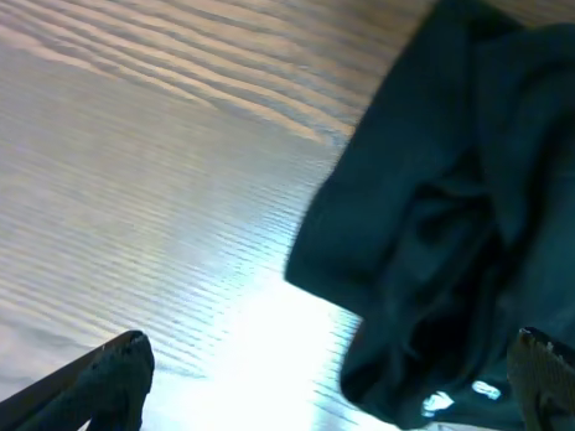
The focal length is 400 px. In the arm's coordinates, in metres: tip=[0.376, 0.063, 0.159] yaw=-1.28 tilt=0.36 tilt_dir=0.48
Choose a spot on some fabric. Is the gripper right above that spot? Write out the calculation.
Fabric: pixel (517, 209)
Spot straight below the gripper: (348, 233)
Error right in the image ≈ 0.098 m
Error up in the image ≈ 0.020 m
Image right, in the arm's axes = (cos(yaw), sin(yaw)) = (cos(-1.28), sin(-1.28)) = (0.287, -0.958)
Image up, in the arm's axes = (-sin(yaw), cos(yaw)) = (0.958, 0.287)
Move = error right * image right + error up * image up = 0.098 * (0.287, -0.958) + 0.020 * (0.958, 0.287) = (0.047, -0.088) m
Goal = tip + move = (0.376, 0.063) + (0.047, -0.088) = (0.423, -0.025) m
Distance to move = sqrt(0.047^2 + (-0.088)^2) = 0.100 m
Lined up (within 0.02 m)? 0.100 >= 0.02, so no
